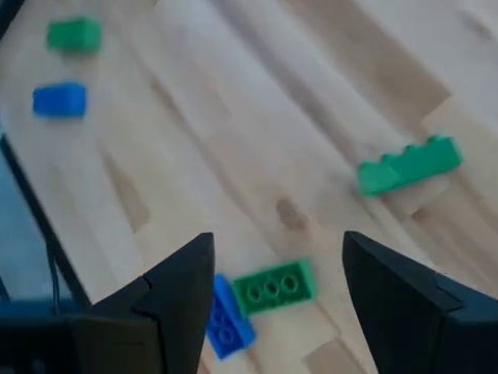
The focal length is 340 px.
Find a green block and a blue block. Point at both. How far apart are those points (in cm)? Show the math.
Green block: pixel (409, 165), depth ≈ 22.6 cm
Blue block: pixel (229, 317), depth ≈ 28.9 cm
Gap across the image ≈ 17.8 cm
Depth gap = 28.9 - 22.6 = 6.3 cm
Distance = sqrt(gap across the image^2 + depth gap^2) = sqrt(17.8^2 + 6.3^2) = 18.9 cm
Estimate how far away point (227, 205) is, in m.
0.314
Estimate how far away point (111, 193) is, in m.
0.373
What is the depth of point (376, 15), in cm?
26.4
